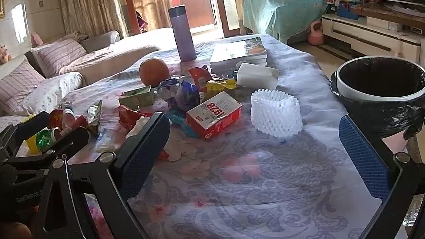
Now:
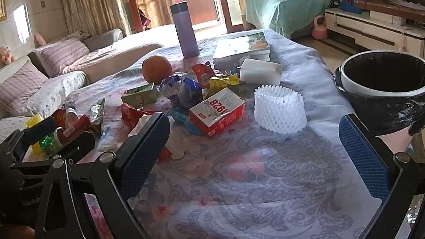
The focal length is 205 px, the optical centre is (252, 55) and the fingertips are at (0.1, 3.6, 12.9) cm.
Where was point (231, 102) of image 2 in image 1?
[228, 105]
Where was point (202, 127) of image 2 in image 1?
[199, 130]
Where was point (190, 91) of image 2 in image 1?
[187, 94]
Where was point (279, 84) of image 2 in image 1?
[276, 88]
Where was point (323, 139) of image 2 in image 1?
[318, 143]
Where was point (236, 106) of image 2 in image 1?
[232, 110]
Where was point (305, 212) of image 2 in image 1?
[301, 214]
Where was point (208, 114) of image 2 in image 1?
[205, 116]
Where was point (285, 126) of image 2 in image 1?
[281, 129]
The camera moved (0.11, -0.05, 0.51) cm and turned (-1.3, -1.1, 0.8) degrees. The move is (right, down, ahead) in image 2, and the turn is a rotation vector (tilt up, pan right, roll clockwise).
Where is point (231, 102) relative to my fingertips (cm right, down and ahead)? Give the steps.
Match in image 1: (228, 105)
Lens distortion: small
Without the rotation = (228, 105) rotated by (1.3, 1.1, -0.8) degrees = (233, 100)
Parallax in x = 233 − 231 = 2 px, too small to triangulate
Estimated depth ≈ 31.6 cm
Right of the camera ≈ -3.3 cm
Down from the camera ≈ 7.4 cm
From the fingertips = (right, down, depth) − fingertips = (-3.3, 7.4, 31.6) − (0.1, 3.6, 12.9) = (-3.4, 3.8, 18.7) cm
Between the fingers? no
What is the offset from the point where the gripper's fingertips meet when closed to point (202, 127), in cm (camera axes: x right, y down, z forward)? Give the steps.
Match in image 1: (199, 130)
Lens distortion: small
Without the rotation = (199, 130) rotated by (1.3, 1.1, -0.8) degrees = (205, 125)
Parallax in x = 205 − 202 = 3 px, too small to triangulate
Estimated depth ≈ 28.0 cm
Right of the camera ≈ -7.4 cm
Down from the camera ≈ 10.6 cm
From the fingertips = (right, down, depth) − fingertips = (-7.4, 10.6, 28.0) − (0.1, 3.6, 12.9) = (-7.5, 7.0, 15.1) cm
Between the fingers? no
